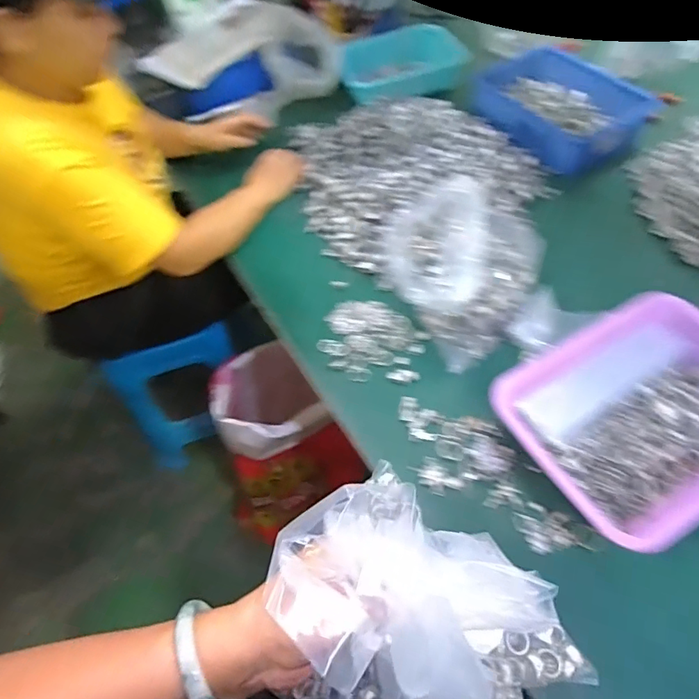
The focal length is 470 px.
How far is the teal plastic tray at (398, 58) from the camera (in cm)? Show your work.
Edge pixels: (341, 71), (471, 55)
Actual size ≈ 28.5 cm
Size in pixels = √((471 - 341)² + (71 - 55)²) = 131 px
Distance from the camera = focal length × actual size / size in pixels = 470 × 28.5 / 131 = 102.3 cm
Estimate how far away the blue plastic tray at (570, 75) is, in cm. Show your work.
Edge pixels: (503, 61), (621, 152)
Actual size ≈ 29.8 cm
Size in pixels = √((621 - 503)² + (152 - 61)²) = 149 px
Distance from the camera = focal length × actual size / size in pixels = 470 × 29.8 / 149 = 94.0 cm
